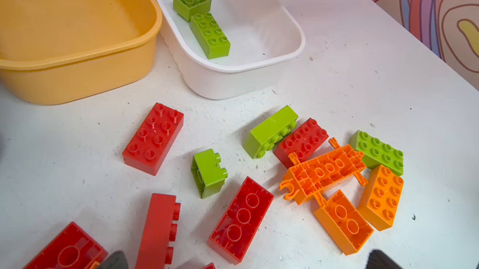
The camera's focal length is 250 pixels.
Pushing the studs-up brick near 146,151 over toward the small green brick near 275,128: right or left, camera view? Right.
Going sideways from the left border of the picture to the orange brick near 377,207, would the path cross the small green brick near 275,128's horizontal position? Yes.
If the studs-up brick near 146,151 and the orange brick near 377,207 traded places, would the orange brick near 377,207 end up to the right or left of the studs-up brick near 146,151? Left.
